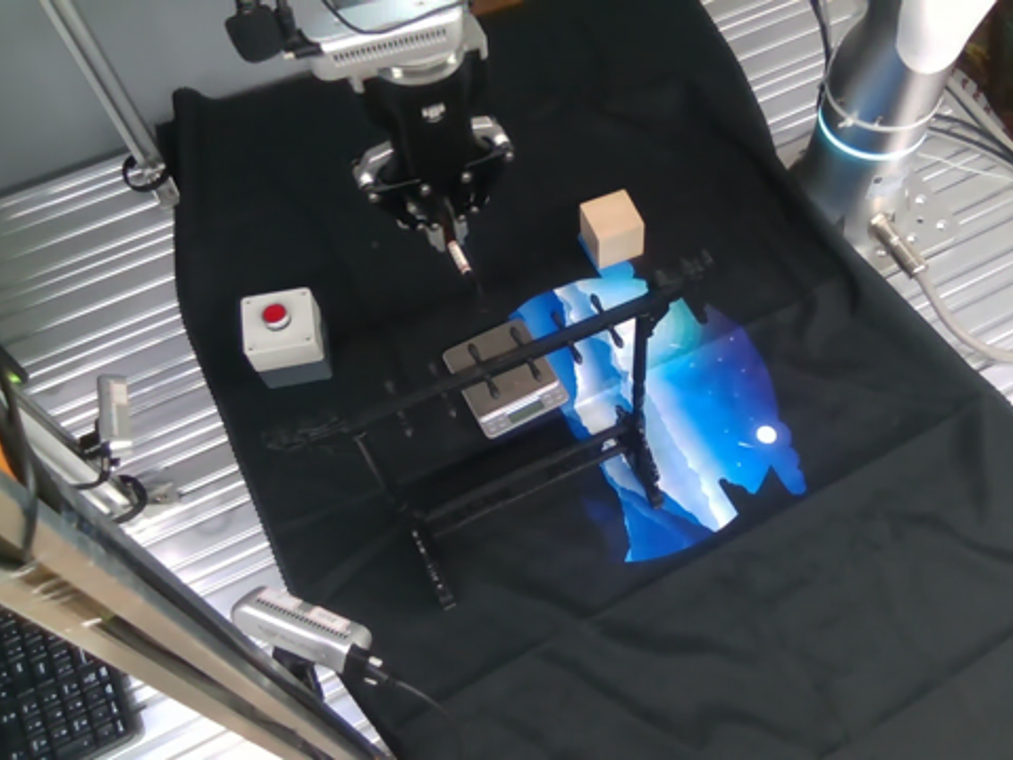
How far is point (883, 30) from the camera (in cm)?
94.6
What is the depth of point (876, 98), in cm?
101.0
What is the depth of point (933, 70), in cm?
97.8
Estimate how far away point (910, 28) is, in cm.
91.1
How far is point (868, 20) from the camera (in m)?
0.960
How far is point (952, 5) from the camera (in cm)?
89.2
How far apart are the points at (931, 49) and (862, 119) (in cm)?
11.5
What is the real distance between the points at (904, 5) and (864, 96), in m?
0.132
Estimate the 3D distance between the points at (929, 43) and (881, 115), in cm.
10.6
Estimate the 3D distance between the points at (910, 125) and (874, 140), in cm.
4.0
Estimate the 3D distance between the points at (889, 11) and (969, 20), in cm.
8.0
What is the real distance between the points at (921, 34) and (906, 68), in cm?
5.3
